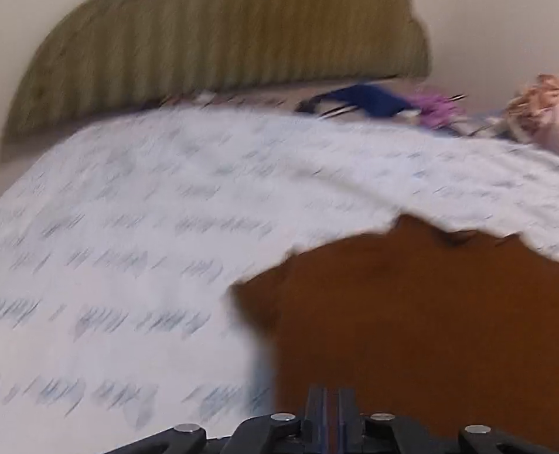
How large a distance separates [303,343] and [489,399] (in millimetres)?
128

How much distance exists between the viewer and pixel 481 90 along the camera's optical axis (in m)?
2.21

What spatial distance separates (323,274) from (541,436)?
0.713 feet

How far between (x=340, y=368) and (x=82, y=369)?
0.536ft

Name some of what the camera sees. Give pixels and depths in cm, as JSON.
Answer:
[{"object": "brown shirt", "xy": [483, 334], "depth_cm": 30.3}, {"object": "bed", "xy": [72, 264], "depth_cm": 32.8}]

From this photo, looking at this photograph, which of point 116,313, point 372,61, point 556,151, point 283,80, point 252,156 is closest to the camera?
point 116,313

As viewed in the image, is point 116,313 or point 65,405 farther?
point 116,313

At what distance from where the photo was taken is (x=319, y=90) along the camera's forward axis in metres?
1.51

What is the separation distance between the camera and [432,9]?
213.9cm

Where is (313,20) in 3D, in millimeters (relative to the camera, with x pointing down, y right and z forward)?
(-748, 103, 1448)

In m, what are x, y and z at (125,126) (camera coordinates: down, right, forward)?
(-0.175, -0.262, 0.698)

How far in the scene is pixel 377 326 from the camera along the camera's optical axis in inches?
11.30

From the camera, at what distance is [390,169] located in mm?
644

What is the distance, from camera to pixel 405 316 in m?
0.30

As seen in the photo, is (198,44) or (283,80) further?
(283,80)

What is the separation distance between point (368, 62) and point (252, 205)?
1.59 meters

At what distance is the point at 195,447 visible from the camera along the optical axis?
8.3 centimetres

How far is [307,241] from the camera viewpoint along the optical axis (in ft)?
1.38
